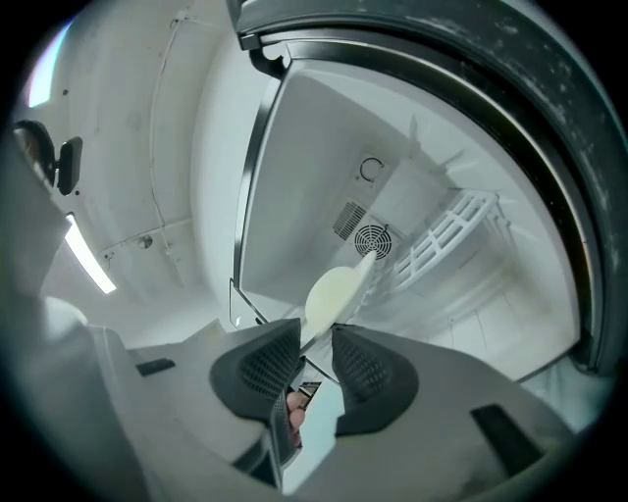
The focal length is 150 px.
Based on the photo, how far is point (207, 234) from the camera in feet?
5.046

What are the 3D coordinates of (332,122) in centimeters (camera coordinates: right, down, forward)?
(2.0, -14.7, 14.1)

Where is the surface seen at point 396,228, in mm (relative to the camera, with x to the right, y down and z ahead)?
(159, -38, 266)

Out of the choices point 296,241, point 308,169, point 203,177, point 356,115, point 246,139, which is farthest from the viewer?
point 203,177

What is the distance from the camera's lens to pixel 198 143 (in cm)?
103.8

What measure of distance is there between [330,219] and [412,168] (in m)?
0.198

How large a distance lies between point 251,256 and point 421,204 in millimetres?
305

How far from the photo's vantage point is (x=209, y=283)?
2.383 m

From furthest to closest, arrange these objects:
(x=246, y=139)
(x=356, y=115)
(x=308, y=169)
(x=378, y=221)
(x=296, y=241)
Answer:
(x=246, y=139) → (x=296, y=241) → (x=378, y=221) → (x=308, y=169) → (x=356, y=115)

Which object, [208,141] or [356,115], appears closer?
[356,115]

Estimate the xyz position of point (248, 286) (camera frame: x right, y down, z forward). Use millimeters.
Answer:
(-138, 79, 288)

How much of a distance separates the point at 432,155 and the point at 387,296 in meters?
0.314

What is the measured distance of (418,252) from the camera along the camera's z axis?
15.5cm

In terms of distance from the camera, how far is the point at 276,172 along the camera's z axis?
15.0 cm

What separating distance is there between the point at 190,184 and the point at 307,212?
2029mm

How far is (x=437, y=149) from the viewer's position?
88 millimetres

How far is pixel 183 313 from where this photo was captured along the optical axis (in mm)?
2138

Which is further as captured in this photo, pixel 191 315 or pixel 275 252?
pixel 191 315

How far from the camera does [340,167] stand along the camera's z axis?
24.2 cm

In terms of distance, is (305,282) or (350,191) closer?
(350,191)

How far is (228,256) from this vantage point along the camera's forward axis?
1.363m

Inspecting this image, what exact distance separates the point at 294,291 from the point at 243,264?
148mm

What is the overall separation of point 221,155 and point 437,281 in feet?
4.511
